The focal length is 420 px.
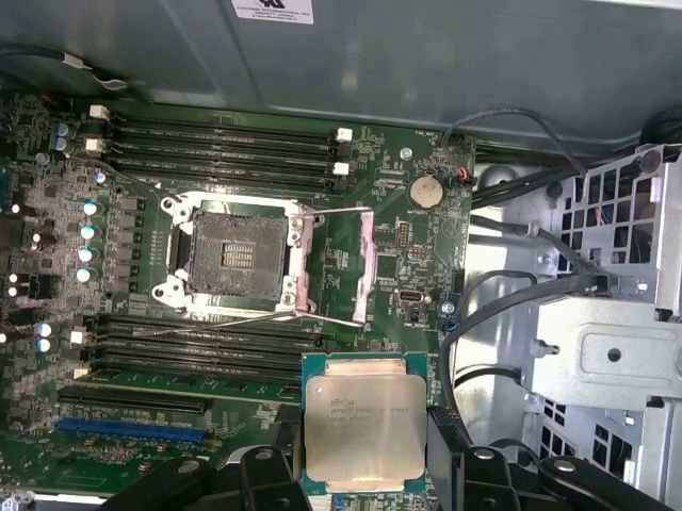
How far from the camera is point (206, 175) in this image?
0.872 feet

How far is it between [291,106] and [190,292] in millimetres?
131

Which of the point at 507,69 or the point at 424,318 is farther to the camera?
the point at 424,318

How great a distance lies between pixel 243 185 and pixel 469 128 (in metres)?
0.147

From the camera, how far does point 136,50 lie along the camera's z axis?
0.679 ft

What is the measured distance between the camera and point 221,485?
3.88 inches

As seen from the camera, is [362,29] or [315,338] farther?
[315,338]

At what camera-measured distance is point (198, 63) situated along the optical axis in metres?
0.213

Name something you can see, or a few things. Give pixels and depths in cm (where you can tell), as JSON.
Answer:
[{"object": "white label", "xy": [274, 10]}, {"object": "grey case wall", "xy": [480, 52], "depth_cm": 17.3}, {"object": "cpu", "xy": [362, 423], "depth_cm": 14.5}]

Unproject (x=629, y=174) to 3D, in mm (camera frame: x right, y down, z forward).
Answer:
(149, -45, 215)

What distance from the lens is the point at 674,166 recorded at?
0.624 ft

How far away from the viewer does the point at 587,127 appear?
0.243 meters

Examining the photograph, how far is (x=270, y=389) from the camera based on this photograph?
257 mm

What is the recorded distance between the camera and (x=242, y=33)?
178 mm

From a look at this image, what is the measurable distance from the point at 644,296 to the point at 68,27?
294mm

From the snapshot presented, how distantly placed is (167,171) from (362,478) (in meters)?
0.213

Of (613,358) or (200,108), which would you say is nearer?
(613,358)

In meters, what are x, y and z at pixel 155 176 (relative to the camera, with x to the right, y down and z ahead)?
(-0.118, -0.054, 0.266)
